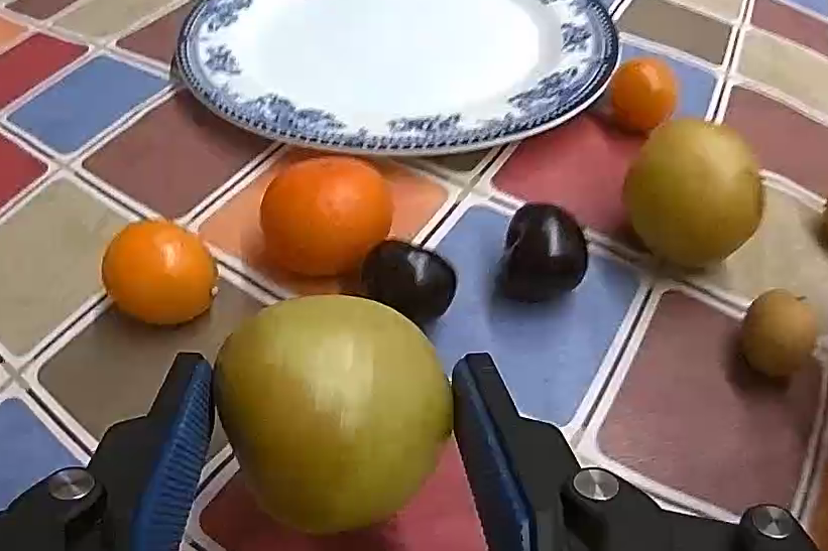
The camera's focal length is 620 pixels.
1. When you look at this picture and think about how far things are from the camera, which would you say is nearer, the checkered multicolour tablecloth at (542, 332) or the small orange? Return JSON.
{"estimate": "checkered multicolour tablecloth"}
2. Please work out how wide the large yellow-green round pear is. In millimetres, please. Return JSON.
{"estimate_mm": 41}
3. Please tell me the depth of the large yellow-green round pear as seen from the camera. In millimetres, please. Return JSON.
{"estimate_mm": 98}
